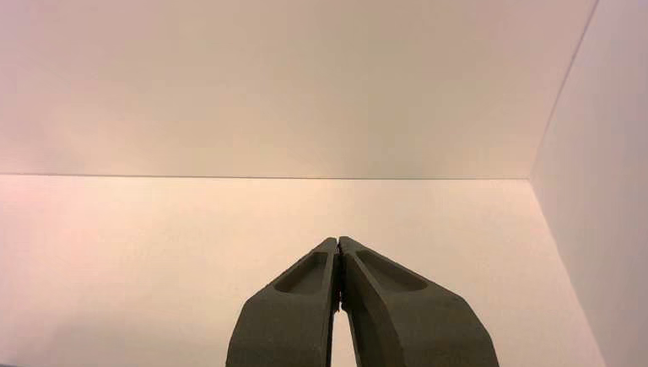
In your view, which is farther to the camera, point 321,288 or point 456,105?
point 456,105

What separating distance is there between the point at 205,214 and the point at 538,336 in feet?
1.75

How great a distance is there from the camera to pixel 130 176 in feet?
2.42

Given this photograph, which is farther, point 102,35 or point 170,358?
point 102,35

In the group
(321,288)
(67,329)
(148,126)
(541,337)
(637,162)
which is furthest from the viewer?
(148,126)

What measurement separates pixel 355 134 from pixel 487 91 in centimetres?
21.2

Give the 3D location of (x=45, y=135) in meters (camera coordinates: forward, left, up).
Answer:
(0.695, 0.550, 0.095)

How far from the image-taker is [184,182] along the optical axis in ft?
2.32

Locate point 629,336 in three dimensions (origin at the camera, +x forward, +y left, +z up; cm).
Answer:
(40.0, -33.9, -17.0)

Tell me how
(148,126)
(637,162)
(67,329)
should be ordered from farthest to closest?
(148,126) > (67,329) > (637,162)

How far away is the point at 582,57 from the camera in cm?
48.7

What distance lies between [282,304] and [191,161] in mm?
667

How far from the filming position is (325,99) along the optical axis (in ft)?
1.89

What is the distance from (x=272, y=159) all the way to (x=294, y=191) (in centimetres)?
7.3

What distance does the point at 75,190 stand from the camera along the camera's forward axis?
715 millimetres

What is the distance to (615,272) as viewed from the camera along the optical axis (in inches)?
16.68

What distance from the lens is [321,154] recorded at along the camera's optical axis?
2.130 ft

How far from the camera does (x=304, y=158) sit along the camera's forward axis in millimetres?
659

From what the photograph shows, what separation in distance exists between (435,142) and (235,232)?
37.0 centimetres

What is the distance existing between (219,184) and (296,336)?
655 millimetres

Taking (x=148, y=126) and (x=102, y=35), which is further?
(x=148, y=126)

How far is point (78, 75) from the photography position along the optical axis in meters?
0.60

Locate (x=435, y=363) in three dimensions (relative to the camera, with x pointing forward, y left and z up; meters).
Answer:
(0.069, -0.022, -0.035)
